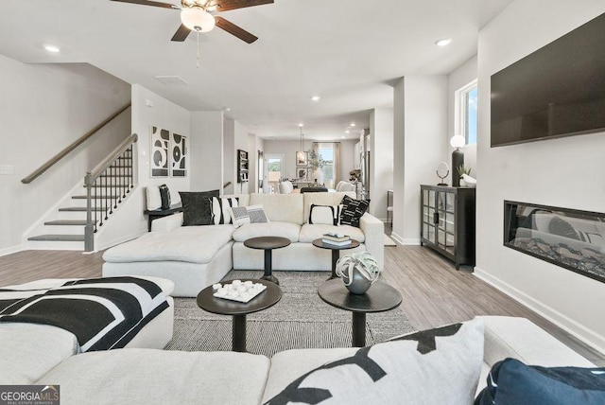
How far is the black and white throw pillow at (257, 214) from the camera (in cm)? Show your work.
Edge pixels: (247, 207), (267, 222)
Actual span ≈ 33.4 cm
Span in the image = √((267 - 247)² + (222 - 207)²) = 25 px
Focal length ≈ 300 px
Depth = focal length × actual span / span in the image = 300 × 33.4 / 25 = 400.8 cm
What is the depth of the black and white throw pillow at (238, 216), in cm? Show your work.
Edge pixels: (234, 206), (239, 227)
Actual span ≈ 27.1 cm
Span in the image = √((239 - 234)² + (227 - 206)²) = 22 px
Depth = focal length × actual span / span in the image = 300 × 27.1 / 22 = 369.5 cm
